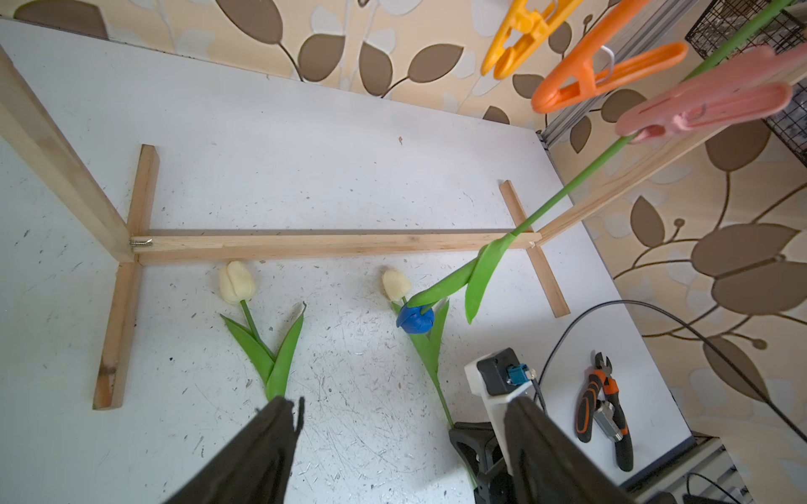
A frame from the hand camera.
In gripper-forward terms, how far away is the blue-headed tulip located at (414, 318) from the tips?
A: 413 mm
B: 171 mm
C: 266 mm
B
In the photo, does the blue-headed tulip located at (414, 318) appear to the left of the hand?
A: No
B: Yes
A
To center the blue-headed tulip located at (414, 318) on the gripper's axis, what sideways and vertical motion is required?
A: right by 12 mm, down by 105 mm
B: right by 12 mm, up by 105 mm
A
